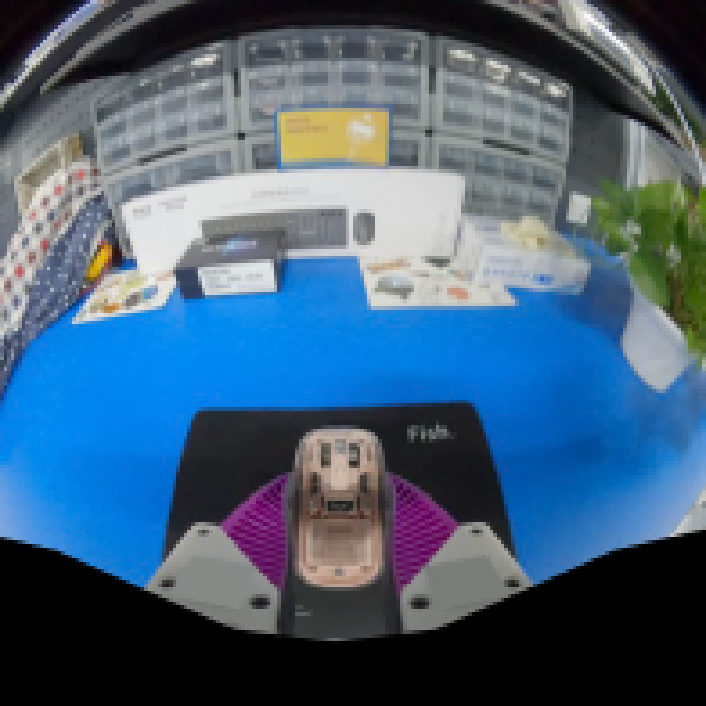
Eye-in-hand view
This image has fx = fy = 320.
For the black mouse mat at x=250, y=444 and the white box at x=293, y=217, which is farther from the camera?
Answer: the white box
For the blue table at x=149, y=405 and the surface at x=171, y=336, which is farther from the camera?
Answer: the surface at x=171, y=336
For the surface at x=203, y=293 and the surface at x=585, y=383, which is farther from the camera?
Answer: the surface at x=203, y=293
For the surface at x=135, y=131 and the surface at x=531, y=181, which is farther from the camera?
Answer: the surface at x=531, y=181
For the surface at x=84, y=369 and the surface at x=178, y=466, which is farther from the camera?
Answer: the surface at x=84, y=369
Can you measure the blue table at x=149, y=405 to the white box at x=293, y=217?
Answer: 32.0cm
How much is the distance from the black mouse mat at x=250, y=444 to the surface at x=135, y=131?
Answer: 54.2cm
